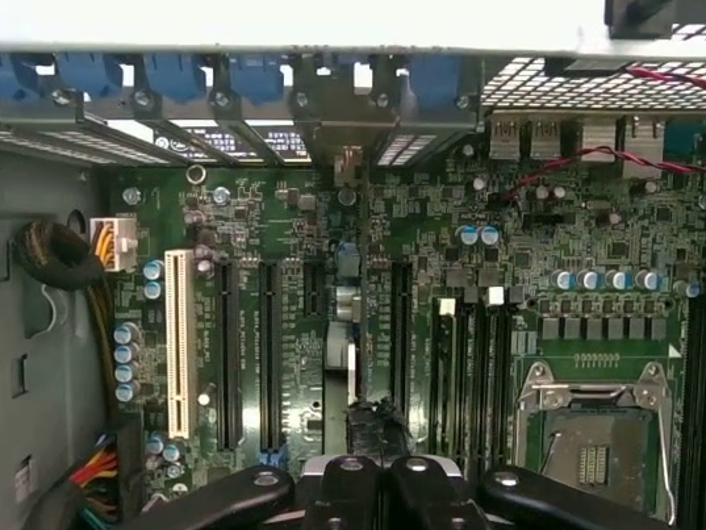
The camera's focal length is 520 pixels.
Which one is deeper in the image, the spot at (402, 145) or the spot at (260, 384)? The spot at (260, 384)
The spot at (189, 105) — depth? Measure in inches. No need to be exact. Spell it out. Five inches
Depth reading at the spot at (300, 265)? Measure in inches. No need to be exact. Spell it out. Ten inches
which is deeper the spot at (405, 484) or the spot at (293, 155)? The spot at (293, 155)
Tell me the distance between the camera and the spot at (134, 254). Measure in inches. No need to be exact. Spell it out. Nine inches
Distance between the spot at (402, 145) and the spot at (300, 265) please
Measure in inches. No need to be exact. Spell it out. Four inches
